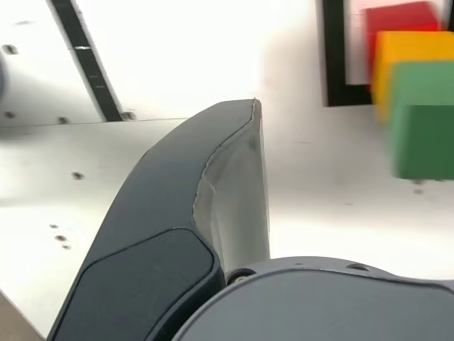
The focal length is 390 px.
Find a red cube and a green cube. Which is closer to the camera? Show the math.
Red cube: at (411, 16), depth ≈ 23.0 cm
Green cube: at (449, 104), depth ≈ 15.3 cm
Depths: 15.3 < 23.0
Closer to the camera: green cube
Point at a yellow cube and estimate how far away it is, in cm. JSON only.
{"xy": [397, 46], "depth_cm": 20.0}
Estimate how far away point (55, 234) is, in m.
0.453
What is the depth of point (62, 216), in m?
0.430
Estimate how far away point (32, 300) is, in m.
0.559
